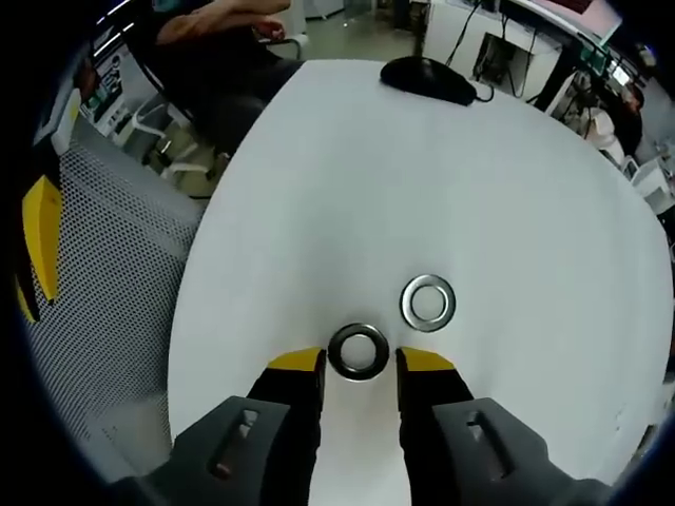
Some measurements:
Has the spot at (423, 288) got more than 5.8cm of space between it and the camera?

yep

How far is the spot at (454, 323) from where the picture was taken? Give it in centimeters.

That's 12.9cm.

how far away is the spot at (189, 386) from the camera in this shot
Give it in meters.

0.117m from the camera.

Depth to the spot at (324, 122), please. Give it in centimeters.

Looks like 18.8cm.

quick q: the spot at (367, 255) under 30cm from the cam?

yep

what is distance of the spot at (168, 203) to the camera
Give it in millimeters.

The spot at (168, 203) sits about 137mm away.

